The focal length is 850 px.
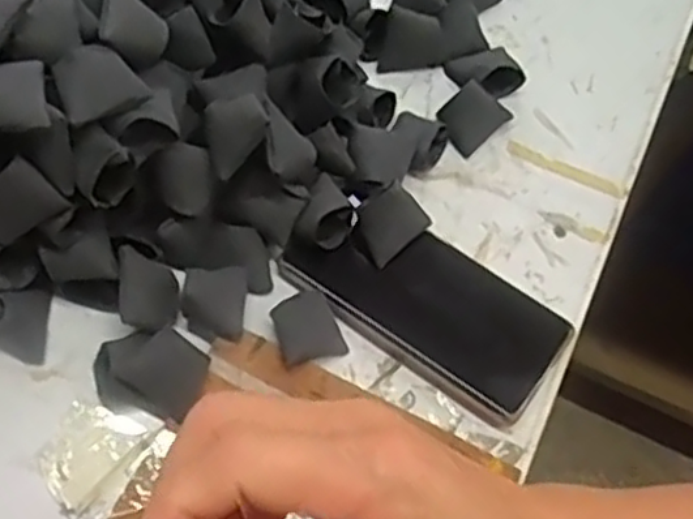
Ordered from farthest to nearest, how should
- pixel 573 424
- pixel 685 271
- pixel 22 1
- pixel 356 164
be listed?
pixel 573 424 → pixel 685 271 → pixel 356 164 → pixel 22 1

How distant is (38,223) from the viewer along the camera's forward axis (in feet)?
1.433

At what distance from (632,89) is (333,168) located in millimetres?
219

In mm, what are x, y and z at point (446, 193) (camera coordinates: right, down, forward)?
(63, -41, 533)

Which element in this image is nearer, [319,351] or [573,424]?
[319,351]

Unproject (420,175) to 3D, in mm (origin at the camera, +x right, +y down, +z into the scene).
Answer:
(47, -53, 538)

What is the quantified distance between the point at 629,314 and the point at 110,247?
2.663ft

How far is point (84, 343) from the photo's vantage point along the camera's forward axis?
472 millimetres

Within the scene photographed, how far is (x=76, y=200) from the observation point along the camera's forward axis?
427mm

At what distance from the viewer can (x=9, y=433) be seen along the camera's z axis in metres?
0.442

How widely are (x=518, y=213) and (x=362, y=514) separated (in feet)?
1.160

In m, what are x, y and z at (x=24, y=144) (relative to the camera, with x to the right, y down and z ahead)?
(-0.157, -0.056, 0.408)

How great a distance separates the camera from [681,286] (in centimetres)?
102.4

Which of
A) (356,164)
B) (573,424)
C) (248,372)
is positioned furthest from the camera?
(573,424)

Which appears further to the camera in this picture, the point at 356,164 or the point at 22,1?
the point at 356,164

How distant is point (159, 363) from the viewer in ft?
1.442

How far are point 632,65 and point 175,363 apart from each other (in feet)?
1.215

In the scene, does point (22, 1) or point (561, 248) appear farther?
point (561, 248)

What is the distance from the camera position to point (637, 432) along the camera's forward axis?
1249 millimetres

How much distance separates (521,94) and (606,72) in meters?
0.063

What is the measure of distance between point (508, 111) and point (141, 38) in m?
0.243

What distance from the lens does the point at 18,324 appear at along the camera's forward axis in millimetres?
465

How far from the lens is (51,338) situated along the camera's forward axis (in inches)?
18.49
